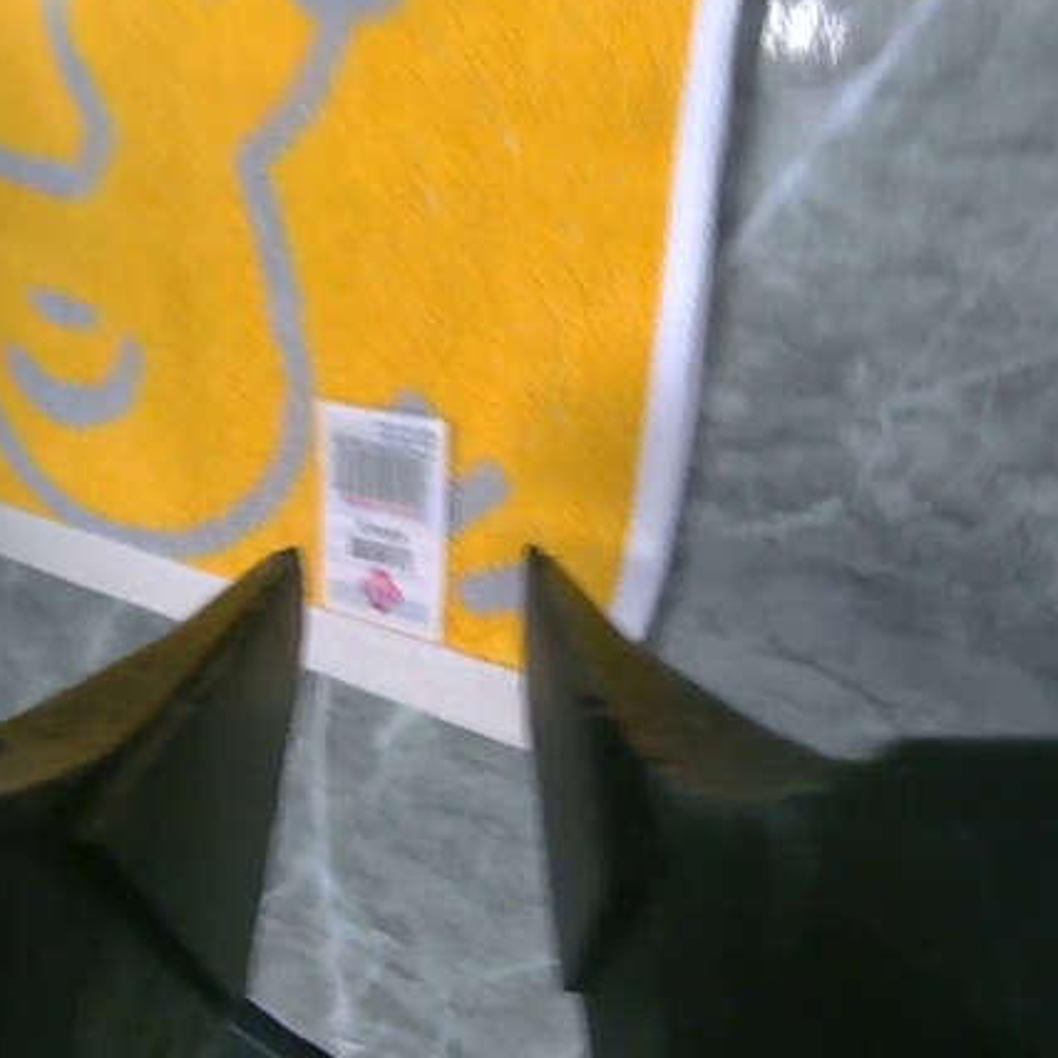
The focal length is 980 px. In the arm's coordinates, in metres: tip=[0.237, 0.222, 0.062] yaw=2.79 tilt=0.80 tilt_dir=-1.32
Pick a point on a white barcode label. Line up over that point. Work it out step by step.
White barcode label: pixel (383, 460)
Going straight down, the gripper lands at: (536, 503)
Error right in the picture ≈ -0.035 m
Error up in the picture ≈ 0.004 m
Picture right, in the arm's axes = (cos(yaw), sin(yaw)) = (cos(2.79), sin(2.79)) = (-0.939, 0.344)
Picture up, in the arm's axes = (-sin(yaw), cos(yaw)) = (-0.344, -0.939)
Move = error right × picture right + error up × picture up = -0.035 × (-0.939, 0.344) + 0.004 × (-0.344, -0.939) = (0.031, -0.016) m
Goal = tip + move = (0.237, 0.222) + (0.031, -0.016) = (0.268, 0.206) m
Distance to move = √(0.031² + (-0.016)²) = 0.035 m
Lined up before the move (within 0.02 m)? 0.035 ≥ 0.02, so no
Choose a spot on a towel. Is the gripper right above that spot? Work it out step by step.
Towel: pixel (212, 152)
Going straight down, the gripper lands at: (536, 503)
Error right in the picture ≈ -0.073 m
Error up in the picture ≈ 0.066 m
Picture right, in the arm's axes = (cos(yaw), sin(yaw)) = (cos(2.79), sin(2.79)) = (-0.939, 0.344)
Picture up, in the arm's axes = (-sin(yaw), cos(yaw)) = (-0.344, -0.939)
Move = error right × picture right + error up × picture up = -0.073 × (-0.939, 0.344) + 0.066 × (-0.344, -0.939) = (0.046, -0.087) m
Goal = tip + move = (0.237, 0.222) + (0.046, -0.087) = (0.283, 0.135) m
Distance to move = √(0.046² + (-0.087)²) = 0.098 m
Lined up (within 0.02 m)? 0.098 ≥ 0.02, so no
